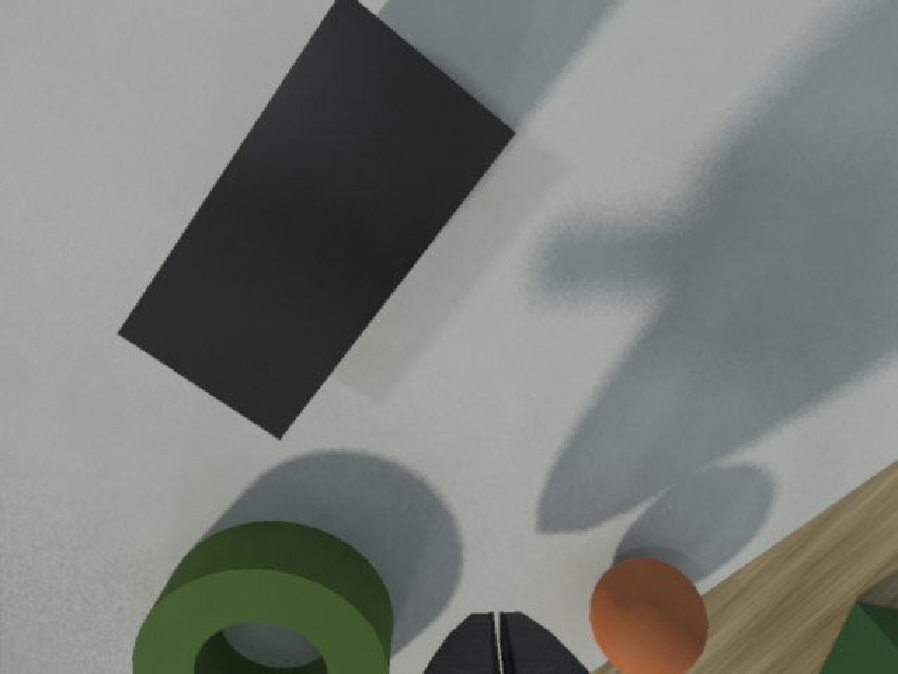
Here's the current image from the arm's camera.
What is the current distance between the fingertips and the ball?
35 mm
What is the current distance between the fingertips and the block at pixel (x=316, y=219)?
106 mm
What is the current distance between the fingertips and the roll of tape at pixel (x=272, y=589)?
53 mm
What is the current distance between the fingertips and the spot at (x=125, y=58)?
148 mm
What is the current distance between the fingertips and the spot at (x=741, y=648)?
76 mm
